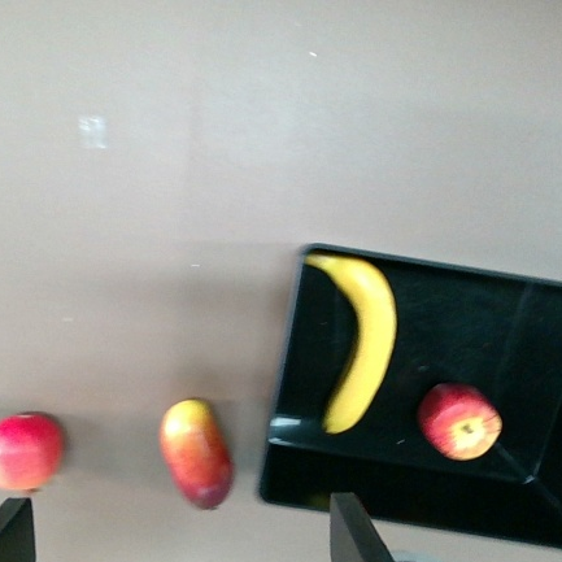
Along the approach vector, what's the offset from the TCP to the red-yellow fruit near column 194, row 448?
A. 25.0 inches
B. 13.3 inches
B. 13.3 inches
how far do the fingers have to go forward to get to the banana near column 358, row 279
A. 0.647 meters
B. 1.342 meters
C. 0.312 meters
C. 0.312 meters
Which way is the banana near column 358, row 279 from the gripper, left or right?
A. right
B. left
A. right
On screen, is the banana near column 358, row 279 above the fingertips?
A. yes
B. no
A. yes
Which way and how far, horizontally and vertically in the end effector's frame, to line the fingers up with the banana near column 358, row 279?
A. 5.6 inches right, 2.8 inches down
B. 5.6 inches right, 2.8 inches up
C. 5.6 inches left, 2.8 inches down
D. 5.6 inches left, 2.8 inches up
B. 5.6 inches right, 2.8 inches up
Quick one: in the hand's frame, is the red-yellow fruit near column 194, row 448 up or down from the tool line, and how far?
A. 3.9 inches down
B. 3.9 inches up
A. 3.9 inches down
